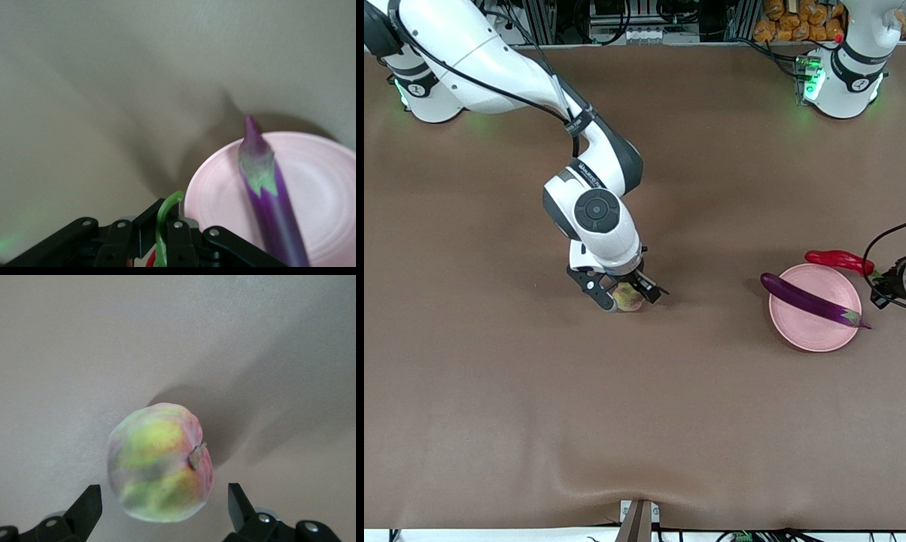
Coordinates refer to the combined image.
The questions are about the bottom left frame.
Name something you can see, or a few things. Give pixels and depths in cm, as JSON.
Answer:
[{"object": "round yellowish-green pink-blushed fruit", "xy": [160, 462], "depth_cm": 10.9}]

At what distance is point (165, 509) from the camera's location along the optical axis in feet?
0.364

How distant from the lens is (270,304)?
15.4 cm

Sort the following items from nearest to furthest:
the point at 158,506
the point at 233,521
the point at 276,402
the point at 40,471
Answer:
1. the point at 158,506
2. the point at 233,521
3. the point at 276,402
4. the point at 40,471

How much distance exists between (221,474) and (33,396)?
0.172m

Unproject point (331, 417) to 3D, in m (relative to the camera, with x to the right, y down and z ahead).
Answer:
(0.118, 0.006, 0.166)

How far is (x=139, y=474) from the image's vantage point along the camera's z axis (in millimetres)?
110

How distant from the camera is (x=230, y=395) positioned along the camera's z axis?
0.168 metres

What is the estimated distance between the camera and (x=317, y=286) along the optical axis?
0.149 metres

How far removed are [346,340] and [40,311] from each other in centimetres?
23.4

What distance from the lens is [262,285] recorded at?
0.152m

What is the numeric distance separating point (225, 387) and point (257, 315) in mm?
57

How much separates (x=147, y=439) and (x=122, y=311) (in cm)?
10.7

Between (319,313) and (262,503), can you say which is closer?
(319,313)

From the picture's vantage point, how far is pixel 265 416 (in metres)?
0.169

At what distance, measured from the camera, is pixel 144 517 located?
0.373ft

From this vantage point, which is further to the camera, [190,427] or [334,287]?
[334,287]

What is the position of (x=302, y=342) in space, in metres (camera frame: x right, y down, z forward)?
(0.090, -0.049, 0.157)
